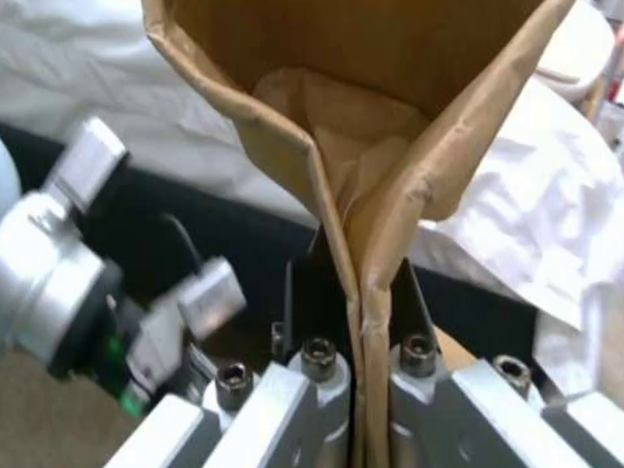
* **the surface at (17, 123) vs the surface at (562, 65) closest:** surface at (17, 123)
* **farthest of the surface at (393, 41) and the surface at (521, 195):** surface at (521, 195)
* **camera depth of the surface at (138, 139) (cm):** 59
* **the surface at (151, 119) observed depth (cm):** 58
